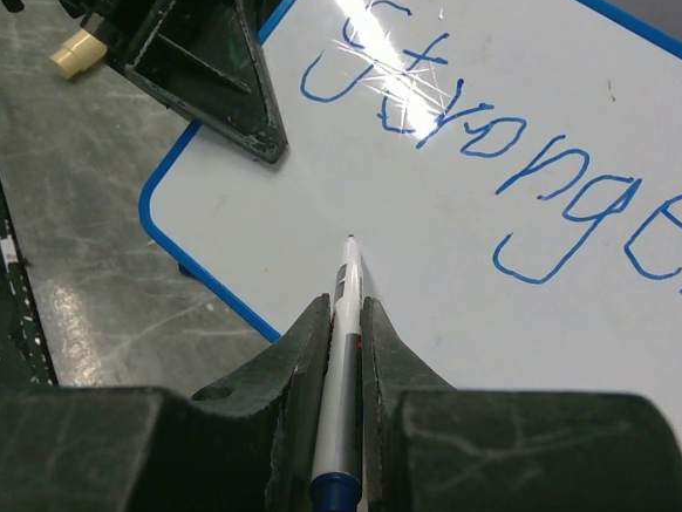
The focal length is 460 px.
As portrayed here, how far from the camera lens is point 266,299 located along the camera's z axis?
225 millimetres

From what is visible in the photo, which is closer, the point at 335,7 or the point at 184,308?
the point at 335,7

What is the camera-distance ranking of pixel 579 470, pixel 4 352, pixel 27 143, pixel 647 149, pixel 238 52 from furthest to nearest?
pixel 27 143 → pixel 4 352 → pixel 238 52 → pixel 647 149 → pixel 579 470

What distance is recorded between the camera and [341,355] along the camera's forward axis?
0.387 ft

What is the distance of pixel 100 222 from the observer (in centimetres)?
45.8

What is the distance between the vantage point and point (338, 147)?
220 mm

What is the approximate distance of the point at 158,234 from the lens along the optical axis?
0.24 m

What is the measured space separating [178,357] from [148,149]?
0.23 metres

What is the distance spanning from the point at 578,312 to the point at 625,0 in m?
0.60

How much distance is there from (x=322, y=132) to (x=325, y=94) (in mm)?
20

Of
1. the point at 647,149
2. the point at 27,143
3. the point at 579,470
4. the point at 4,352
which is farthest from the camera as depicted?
the point at 27,143

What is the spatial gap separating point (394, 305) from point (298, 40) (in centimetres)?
13.9

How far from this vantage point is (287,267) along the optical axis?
22.3 centimetres

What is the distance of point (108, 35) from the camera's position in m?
0.21

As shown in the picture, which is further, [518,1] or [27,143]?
[27,143]

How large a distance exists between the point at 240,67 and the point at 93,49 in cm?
40.8

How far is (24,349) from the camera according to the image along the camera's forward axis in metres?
0.40

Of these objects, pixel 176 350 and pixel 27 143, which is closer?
pixel 176 350

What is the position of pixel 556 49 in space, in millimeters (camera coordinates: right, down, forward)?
(96, -93, 200)

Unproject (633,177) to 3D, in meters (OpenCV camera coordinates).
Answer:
(0.129, -0.035, 0.196)

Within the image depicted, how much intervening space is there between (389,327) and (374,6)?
0.17 metres

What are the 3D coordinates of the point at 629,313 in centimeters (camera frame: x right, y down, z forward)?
(13.0, 2.6, 20.0)

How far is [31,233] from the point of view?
44.3cm
